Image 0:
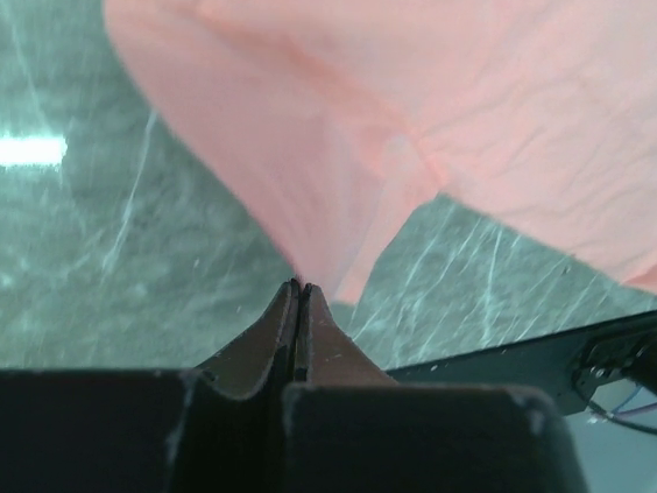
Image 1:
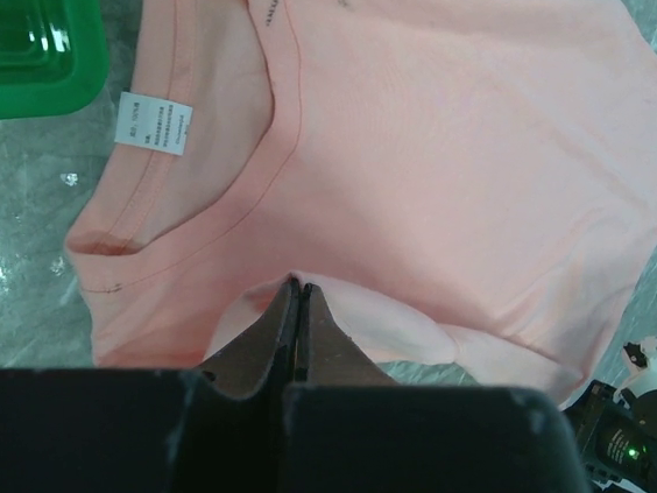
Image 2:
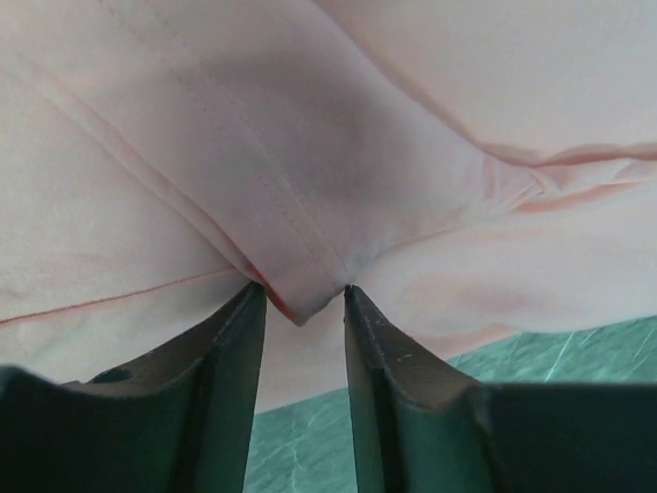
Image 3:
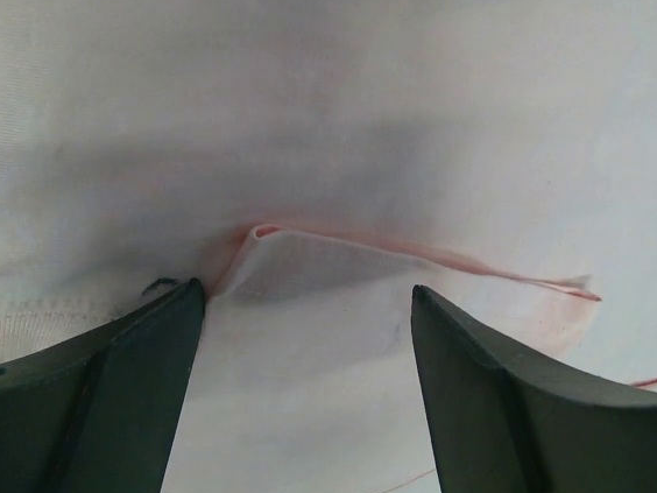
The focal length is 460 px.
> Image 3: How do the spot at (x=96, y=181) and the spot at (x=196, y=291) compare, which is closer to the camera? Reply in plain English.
Out of the spot at (x=96, y=181) and the spot at (x=196, y=291), closest to the camera is the spot at (x=96, y=181).
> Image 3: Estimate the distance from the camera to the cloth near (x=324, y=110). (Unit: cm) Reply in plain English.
From where the picture was taken, the cloth near (x=324, y=110) is about 13.4 cm away.
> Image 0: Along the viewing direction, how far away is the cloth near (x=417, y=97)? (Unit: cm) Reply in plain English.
Relative to the camera, the cloth near (x=417, y=97) sits at a depth of 26.9 cm.
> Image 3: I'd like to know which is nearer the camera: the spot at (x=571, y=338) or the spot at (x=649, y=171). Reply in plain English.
Of the spot at (x=571, y=338) and the spot at (x=649, y=171), the lower depth value goes to the spot at (x=649, y=171).
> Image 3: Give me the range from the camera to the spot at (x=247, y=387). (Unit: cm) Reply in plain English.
The spot at (x=247, y=387) has a depth from the camera of 18.0 cm.
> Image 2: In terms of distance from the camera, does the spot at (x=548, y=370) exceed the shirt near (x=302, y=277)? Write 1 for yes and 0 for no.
1
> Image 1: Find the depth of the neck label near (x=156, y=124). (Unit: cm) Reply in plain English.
The camera depth at the neck label near (x=156, y=124) is 22.8 cm.
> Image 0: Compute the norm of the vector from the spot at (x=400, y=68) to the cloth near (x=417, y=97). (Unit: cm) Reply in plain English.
As the crow flies, the spot at (x=400, y=68) to the cloth near (x=417, y=97) is 2.2 cm.
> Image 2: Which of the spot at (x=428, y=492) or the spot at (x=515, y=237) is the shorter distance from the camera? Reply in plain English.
Between the spot at (x=428, y=492) and the spot at (x=515, y=237), the one that comes first in depth is the spot at (x=428, y=492).
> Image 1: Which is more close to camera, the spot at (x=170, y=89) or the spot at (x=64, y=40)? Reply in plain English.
Of the spot at (x=170, y=89) and the spot at (x=64, y=40), the shallower in depth is the spot at (x=64, y=40).
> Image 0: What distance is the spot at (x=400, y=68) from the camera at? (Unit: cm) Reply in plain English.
The photo places the spot at (x=400, y=68) at a depth of 25.6 cm.
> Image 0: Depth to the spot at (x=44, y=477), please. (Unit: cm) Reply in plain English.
The distance from the camera to the spot at (x=44, y=477) is 2.9 cm.
